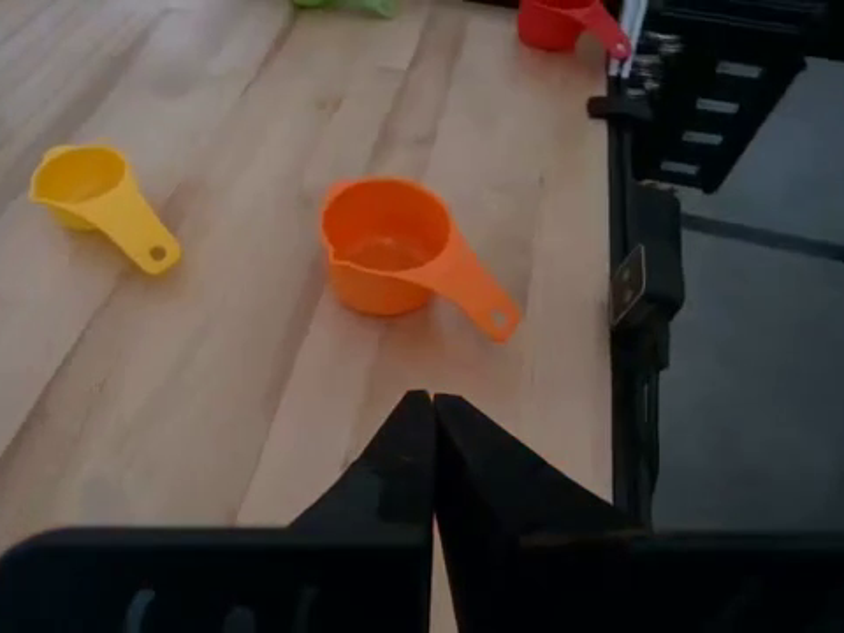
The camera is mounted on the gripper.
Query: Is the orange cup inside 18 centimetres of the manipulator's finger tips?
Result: No.
